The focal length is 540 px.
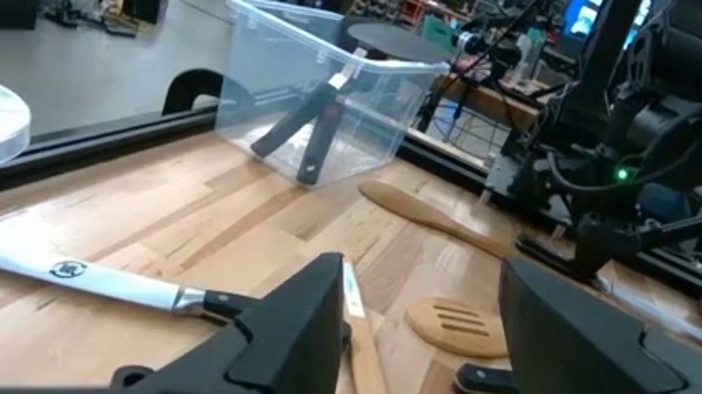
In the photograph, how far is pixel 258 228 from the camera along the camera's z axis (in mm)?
455

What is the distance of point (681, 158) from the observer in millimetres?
461

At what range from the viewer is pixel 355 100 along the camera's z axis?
0.541 m

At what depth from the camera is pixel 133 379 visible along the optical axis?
10.81 inches

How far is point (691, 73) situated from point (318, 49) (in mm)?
348

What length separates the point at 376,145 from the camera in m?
0.676

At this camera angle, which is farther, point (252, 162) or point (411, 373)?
point (252, 162)

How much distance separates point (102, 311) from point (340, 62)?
0.301m

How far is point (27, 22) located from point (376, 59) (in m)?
3.419

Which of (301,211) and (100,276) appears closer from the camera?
(100,276)

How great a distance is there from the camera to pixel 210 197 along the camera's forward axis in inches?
18.66

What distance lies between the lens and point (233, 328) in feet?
0.246

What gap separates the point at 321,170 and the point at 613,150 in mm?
298

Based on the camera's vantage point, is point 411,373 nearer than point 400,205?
Yes

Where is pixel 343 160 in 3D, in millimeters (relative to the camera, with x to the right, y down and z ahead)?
(-8, -41, 609)

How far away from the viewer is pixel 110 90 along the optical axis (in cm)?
280.7

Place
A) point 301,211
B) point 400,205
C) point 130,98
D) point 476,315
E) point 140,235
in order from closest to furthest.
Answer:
point 140,235 → point 476,315 → point 301,211 → point 400,205 → point 130,98

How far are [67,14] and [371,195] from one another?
3.671 metres

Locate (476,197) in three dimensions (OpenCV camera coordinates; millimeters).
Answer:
(180, 0, 763)

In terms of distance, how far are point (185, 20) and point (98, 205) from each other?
4.266 meters

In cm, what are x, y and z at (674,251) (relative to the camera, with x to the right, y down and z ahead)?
(49.2, 8.3, 79.5)

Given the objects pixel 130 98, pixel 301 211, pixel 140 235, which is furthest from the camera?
pixel 130 98

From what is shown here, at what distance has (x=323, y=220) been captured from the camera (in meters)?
0.516
